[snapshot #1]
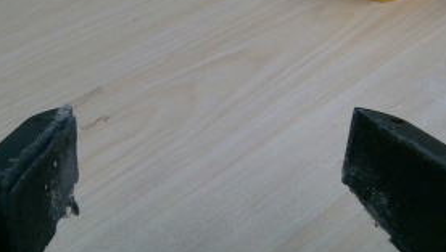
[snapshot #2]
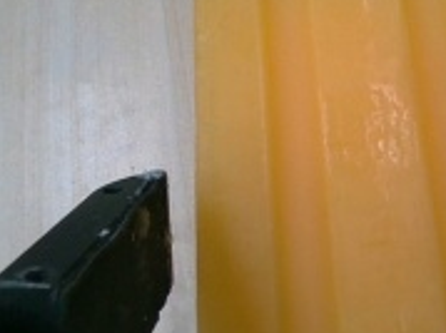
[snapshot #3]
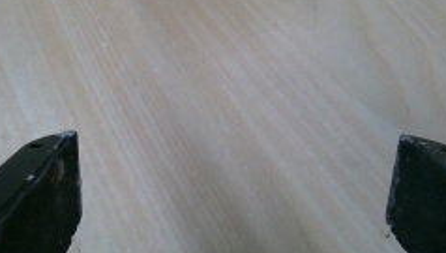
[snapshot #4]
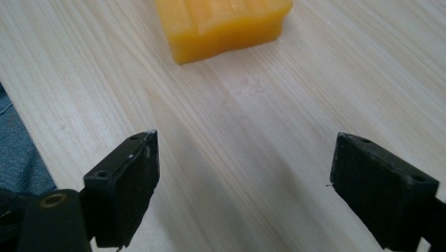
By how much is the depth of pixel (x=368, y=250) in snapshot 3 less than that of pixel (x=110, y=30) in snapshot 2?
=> 0.08 m
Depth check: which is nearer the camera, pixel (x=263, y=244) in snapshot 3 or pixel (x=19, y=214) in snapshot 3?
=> pixel (x=19, y=214) in snapshot 3
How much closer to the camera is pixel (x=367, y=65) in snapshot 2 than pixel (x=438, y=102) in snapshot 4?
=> 0.03 m
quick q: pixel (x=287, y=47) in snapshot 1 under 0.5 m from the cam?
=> yes
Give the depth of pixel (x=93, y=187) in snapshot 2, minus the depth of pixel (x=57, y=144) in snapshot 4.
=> 0.08 m
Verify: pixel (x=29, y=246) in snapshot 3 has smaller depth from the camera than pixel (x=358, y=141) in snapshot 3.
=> yes
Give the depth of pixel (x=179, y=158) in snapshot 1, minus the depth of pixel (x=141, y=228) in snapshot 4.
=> 0.08 m
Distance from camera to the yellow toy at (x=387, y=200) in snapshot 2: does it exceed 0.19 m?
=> no
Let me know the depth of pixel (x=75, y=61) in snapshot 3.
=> 0.18 m
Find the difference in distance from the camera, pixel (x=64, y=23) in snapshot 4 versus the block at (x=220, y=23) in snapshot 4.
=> 0.03 m
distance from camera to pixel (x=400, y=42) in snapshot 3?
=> 0.17 m
